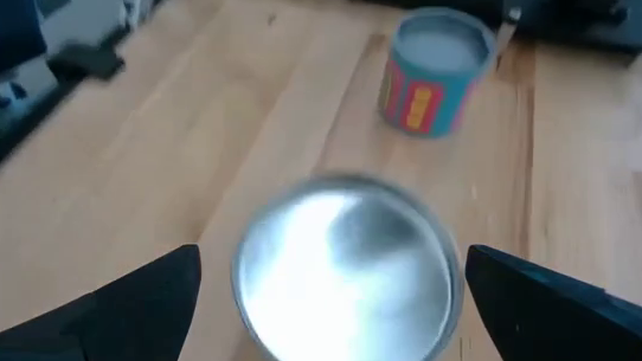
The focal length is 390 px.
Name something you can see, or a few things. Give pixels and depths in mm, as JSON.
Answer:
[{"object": "silver-topped can", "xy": [344, 288], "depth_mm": 118}]

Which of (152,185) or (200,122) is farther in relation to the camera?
(200,122)

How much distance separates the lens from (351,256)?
0.406ft

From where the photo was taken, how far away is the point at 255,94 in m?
0.297

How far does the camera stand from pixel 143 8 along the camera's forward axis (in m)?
0.339

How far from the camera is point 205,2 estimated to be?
1.202 feet

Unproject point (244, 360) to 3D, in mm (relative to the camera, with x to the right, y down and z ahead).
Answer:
(-38, 89, 187)

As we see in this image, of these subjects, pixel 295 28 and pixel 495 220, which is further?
pixel 295 28

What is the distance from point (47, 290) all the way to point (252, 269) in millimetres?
156

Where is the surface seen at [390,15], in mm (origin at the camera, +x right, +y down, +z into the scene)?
(63, -151, 362)

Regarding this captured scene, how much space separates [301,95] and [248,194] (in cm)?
9.7

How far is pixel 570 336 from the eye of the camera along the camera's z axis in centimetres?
7.5

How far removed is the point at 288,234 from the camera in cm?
12.7

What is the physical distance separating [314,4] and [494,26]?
0.540ft

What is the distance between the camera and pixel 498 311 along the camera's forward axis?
97mm

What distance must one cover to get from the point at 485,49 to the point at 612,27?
0.159m

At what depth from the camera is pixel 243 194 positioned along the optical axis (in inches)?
9.59
